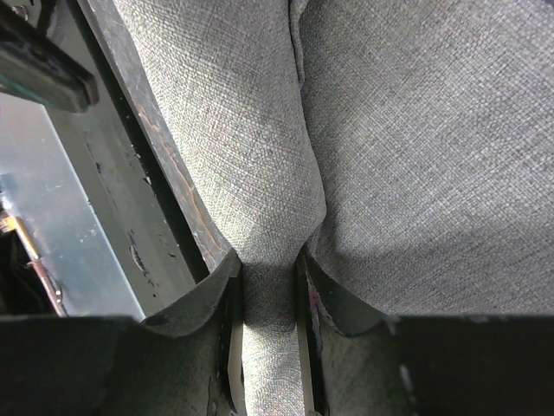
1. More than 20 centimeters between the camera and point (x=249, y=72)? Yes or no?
no
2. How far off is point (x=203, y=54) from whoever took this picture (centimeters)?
9.7 centimeters
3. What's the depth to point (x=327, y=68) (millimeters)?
115 millimeters
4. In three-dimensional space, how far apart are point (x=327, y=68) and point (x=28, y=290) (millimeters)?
1011 millimeters
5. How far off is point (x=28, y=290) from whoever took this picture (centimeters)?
85.1 centimeters
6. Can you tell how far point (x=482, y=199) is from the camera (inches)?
3.8 inches
